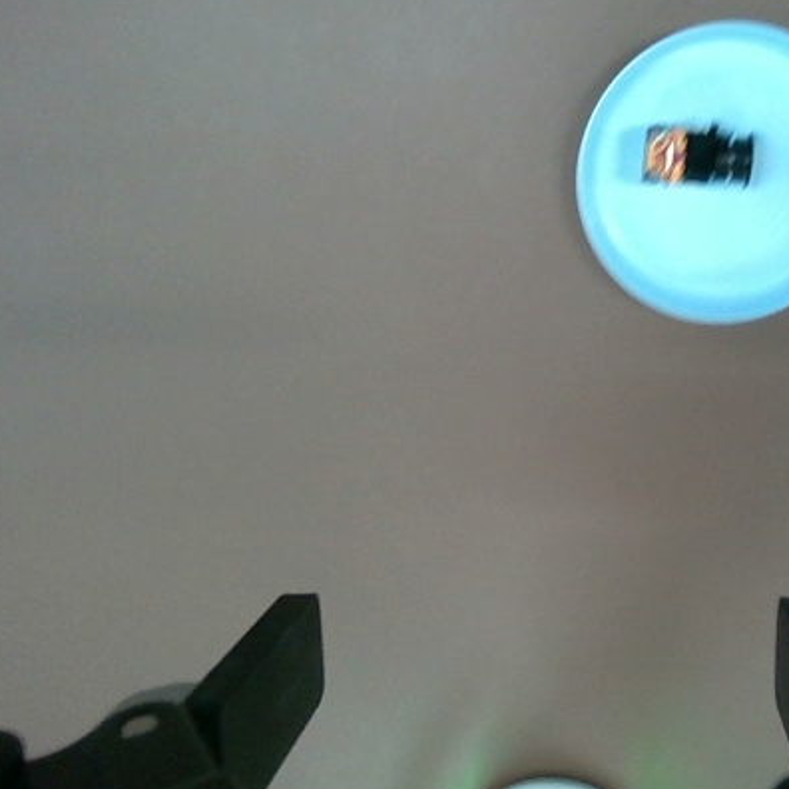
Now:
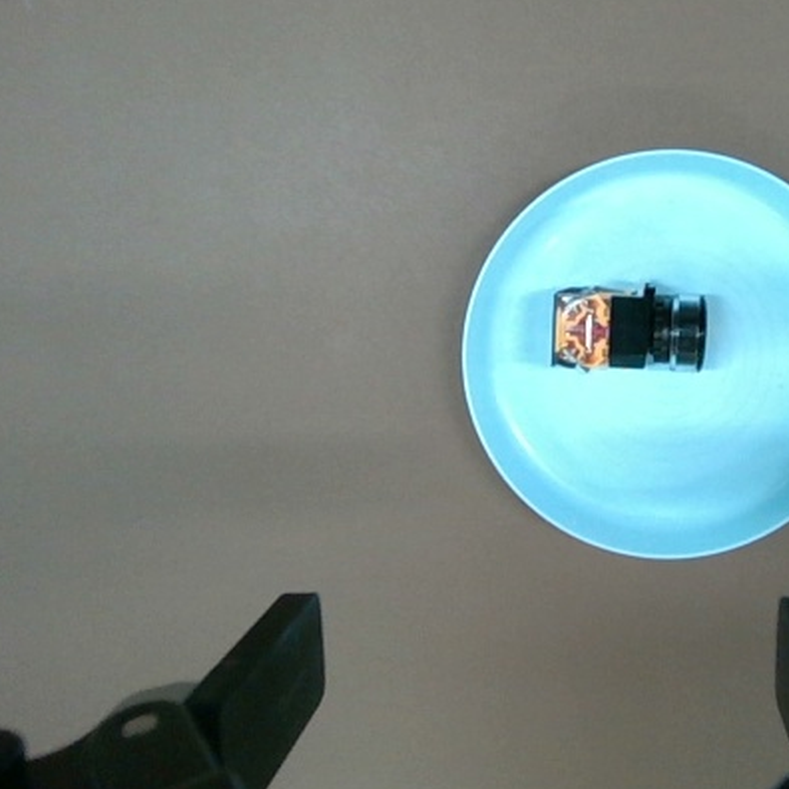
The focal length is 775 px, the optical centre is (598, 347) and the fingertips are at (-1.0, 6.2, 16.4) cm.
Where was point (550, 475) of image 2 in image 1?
[634, 262]
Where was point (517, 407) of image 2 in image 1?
[613, 213]
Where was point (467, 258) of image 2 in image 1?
[581, 101]
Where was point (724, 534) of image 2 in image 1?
[754, 308]
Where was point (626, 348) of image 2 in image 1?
[695, 169]
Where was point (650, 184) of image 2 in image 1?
[717, 47]
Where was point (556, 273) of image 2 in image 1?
[646, 113]
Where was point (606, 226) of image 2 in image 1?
[684, 78]
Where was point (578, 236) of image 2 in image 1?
[663, 85]
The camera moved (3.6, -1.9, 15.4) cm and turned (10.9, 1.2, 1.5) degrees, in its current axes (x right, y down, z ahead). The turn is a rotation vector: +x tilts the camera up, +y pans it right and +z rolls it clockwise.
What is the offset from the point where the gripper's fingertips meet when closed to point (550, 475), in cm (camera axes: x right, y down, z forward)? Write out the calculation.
Same point in image 1: (634, 262)
Lens distortion: small
Without the rotation = (634, 262) rotated by (-10.9, -1.2, -1.5) degrees = (617, 409)
Shift in x = 617 − 550 = 67 px
Pixels from centre = 617 − 598 = 19 px
Depth = (focal length × move right − pixels from centre × move ahead) ÷ shift = (775 × 3.6 − 19 × 15.4) ÷ 67 = (2790 − 292.6) ÷ 67 = 2497.4 ÷ 67 = 37.3 cm
Right of the camera = (x − centre x) × depth ÷ focal length = (550 − 598) × 37.3 ÷ 775 = -2.3 cm
Down from the camera = (y − centre y) × depth ÷ focal length = (475 − 347) × 37.3 ÷ 775 = 6.2 cm
From the fingertips = (right, down, depth) − fingertips = (-2.3, 6.2, 37.3) − (-1.0, 6.2, 16.4) = (-1.3, 0.0, 20.9) cm
Is that point where the fingertips would close? no
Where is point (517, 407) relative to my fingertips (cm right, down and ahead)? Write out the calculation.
Same point in image 1: (613, 213)
Lens distortion: small
Without the rotation = (613, 213) rotated by (-10.9, -1.2, -1.5) degrees = (595, 362)
Shift in x = 595 − 517 = 78 px
Pixels from centre = 595 − 598 = -3 px
Depth = (focal length × move right − pixels from centre × move ahead) ÷ shift = (775 × 3.6 − (-3) × 15.4) ÷ 78 = (2790 − (-46.2)) ÷ 78 = 2836.2 ÷ 78 = 36.4 cm
Right of the camera = (x − centre x) × depth ÷ focal length = (517 − 598) × 36.4 ÷ 775 = -3.8 cm
Down from the camera = (y − centre y) × depth ÷ focal length = (407 − 347) × 36.4 ÷ 775 = 2.8 cm
From the fingertips = (right, down, depth) − fingertips = (-3.8, 2.8, 36.4) − (-1.0, 6.2, 16.4) = (-2.8, -3.4, 20.0) cm
Is that point where the fingertips would close? no
